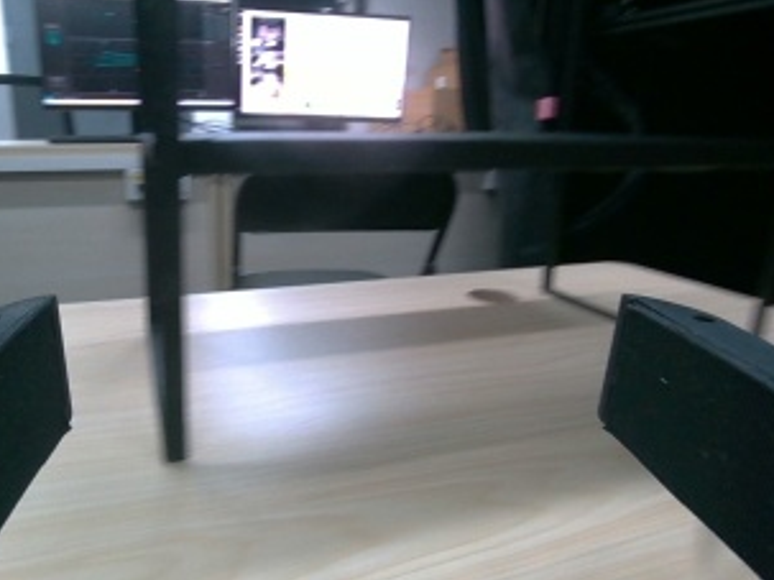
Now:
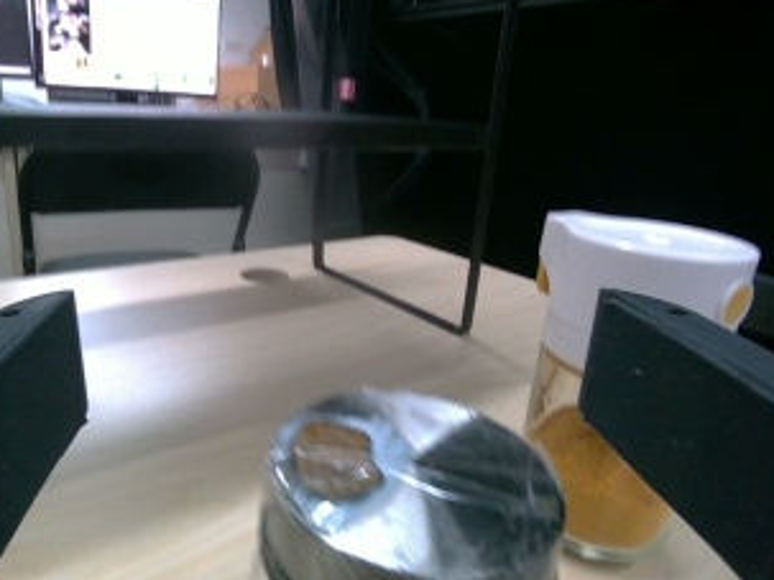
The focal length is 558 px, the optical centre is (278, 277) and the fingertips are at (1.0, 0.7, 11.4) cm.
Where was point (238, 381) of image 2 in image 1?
[472, 400]
